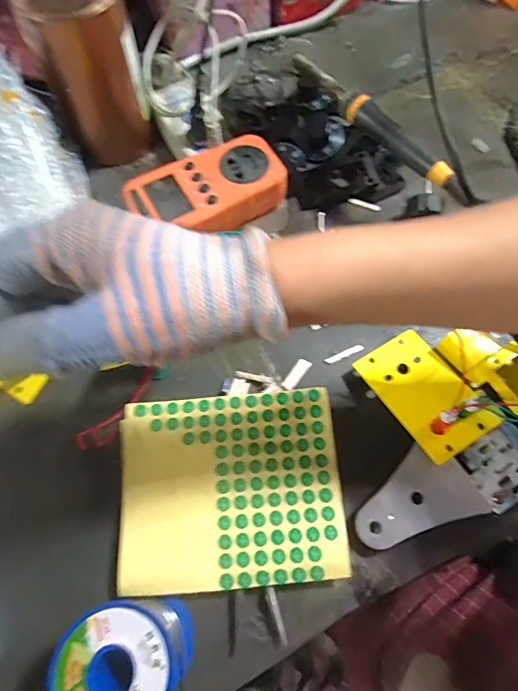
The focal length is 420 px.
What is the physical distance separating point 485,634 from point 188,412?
319mm

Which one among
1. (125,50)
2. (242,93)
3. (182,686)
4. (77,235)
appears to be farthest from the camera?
(242,93)

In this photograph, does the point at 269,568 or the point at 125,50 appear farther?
the point at 125,50

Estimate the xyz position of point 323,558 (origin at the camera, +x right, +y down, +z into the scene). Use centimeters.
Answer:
(4.3, 14.3, 28.2)

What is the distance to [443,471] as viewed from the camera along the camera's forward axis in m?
0.304

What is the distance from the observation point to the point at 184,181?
1.135 feet

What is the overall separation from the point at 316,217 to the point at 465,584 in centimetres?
39.4

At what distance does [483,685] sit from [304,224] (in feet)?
1.367

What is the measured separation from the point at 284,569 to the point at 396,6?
2.228ft

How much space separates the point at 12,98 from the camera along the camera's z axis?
0.298 m

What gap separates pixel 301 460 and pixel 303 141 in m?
0.301

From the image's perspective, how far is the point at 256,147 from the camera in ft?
1.168

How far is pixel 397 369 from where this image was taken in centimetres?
33.4

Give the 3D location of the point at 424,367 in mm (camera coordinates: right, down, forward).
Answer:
(129, 17, 330)

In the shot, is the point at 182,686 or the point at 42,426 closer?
the point at 182,686

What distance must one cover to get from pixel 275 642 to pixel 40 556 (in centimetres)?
17.8

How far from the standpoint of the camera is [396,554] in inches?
11.80

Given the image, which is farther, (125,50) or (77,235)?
(125,50)

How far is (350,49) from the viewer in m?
0.528

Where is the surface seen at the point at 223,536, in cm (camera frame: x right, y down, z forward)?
(-2.4, 13.2, 29.1)

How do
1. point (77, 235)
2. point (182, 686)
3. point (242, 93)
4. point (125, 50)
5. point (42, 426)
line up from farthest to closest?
point (242, 93), point (125, 50), point (42, 426), point (182, 686), point (77, 235)

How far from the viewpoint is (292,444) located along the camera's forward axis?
1.024ft

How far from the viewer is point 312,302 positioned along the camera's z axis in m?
0.170
